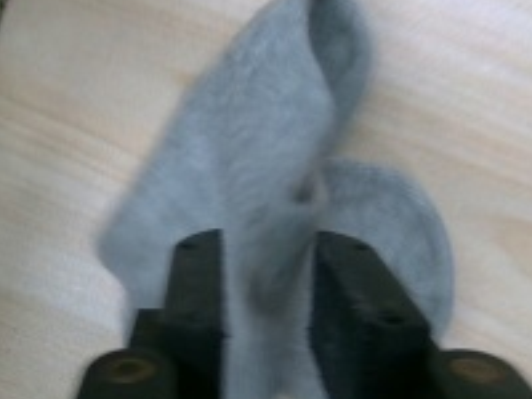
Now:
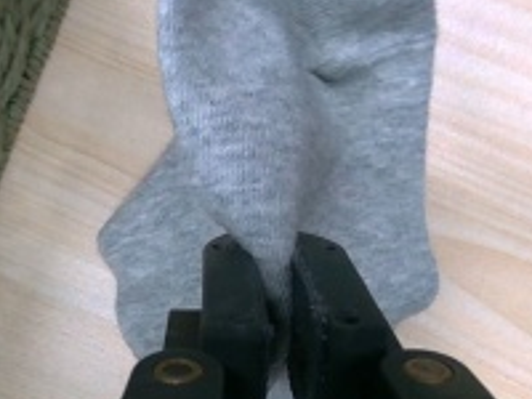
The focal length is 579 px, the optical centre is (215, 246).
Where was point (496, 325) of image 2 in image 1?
out of view
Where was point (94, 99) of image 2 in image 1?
[70, 50]
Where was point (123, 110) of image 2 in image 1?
[108, 63]
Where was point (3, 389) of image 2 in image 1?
out of view
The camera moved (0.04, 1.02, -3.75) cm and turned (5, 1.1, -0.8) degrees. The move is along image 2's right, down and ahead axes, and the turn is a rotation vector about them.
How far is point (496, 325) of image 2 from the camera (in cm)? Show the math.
In image 1: out of view, so can't triangulate
Estimated depth: about 18.5 cm
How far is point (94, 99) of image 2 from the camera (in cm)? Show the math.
In image 1: (70, 50)
Lens distortion: small
Without the rotation = (70, 50) rotated by (-5, -1.1, 0.8) degrees = (64, 102)
Parallax in x = 64 - 94 = -30 px
Pixels from centre = 64 - 215 = -151 px
Depth = (focal length * move right - pixels from centre * move ahead) / parallax = (579 * 0.04 - (-151) * (-3.75)) / (-30) = (23.16 - 566.25) / (-30) = -543.09 / (-30) = 18.1 cm
